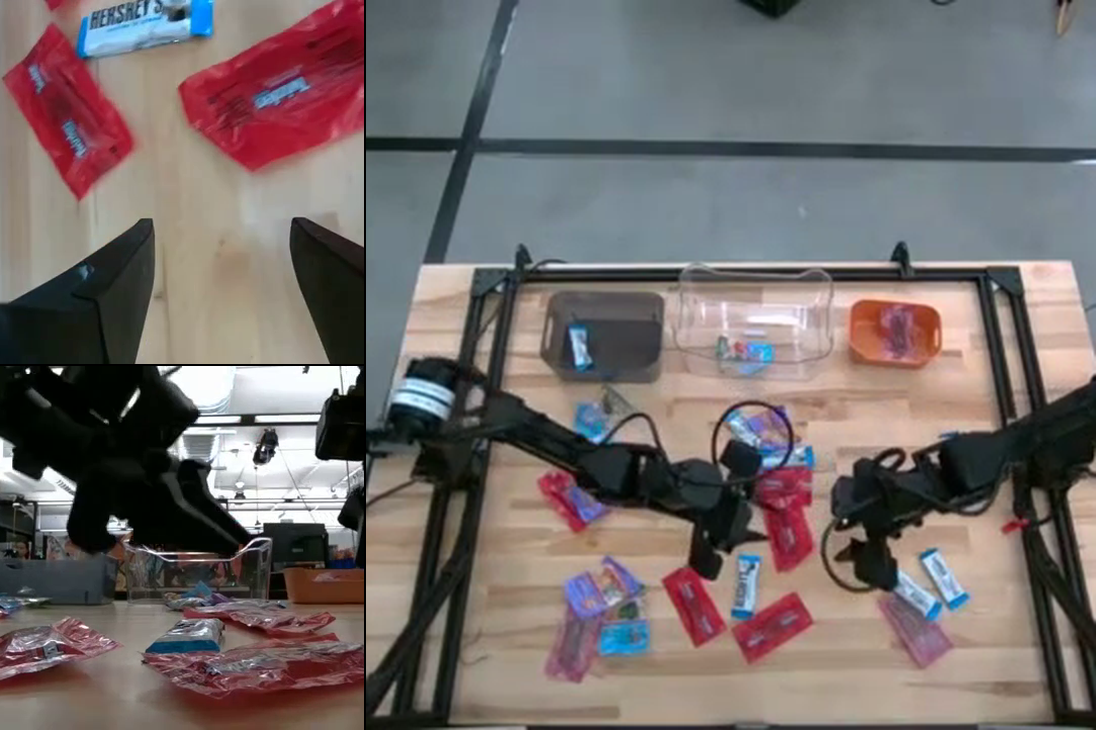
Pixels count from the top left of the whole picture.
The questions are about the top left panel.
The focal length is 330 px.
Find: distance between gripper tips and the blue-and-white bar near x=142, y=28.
roughly 138 mm
